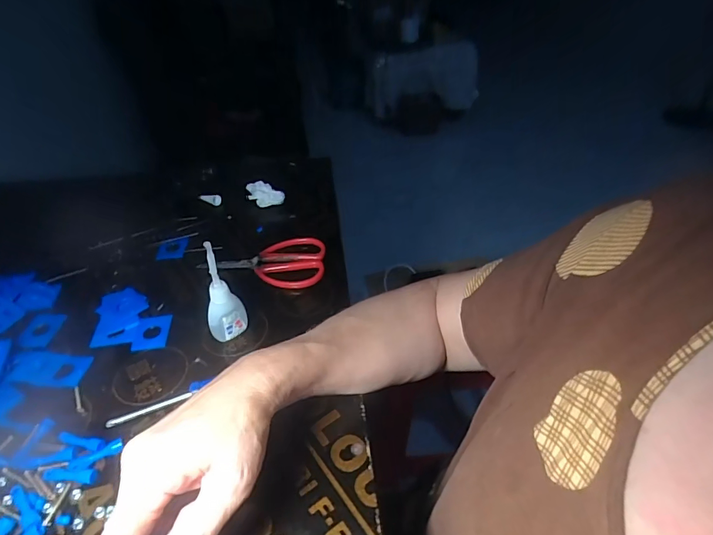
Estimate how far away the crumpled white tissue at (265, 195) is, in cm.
57.8
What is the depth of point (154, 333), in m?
0.41
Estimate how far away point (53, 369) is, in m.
0.38
